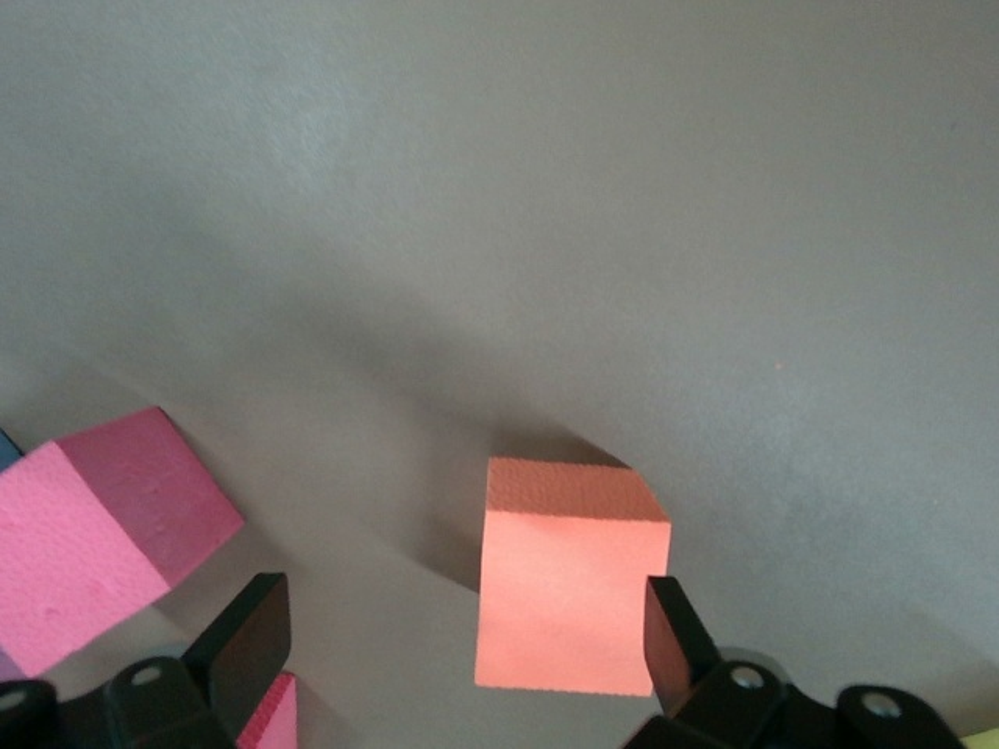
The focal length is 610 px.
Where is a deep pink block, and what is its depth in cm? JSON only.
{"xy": [113, 511], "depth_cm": 19.2}
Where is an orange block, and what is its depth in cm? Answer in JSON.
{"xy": [578, 534], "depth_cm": 19.0}
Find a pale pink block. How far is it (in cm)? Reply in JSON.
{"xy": [278, 718], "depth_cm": 24.5}
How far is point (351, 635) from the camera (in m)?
0.263
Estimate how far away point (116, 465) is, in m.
0.205
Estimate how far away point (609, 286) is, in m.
0.237
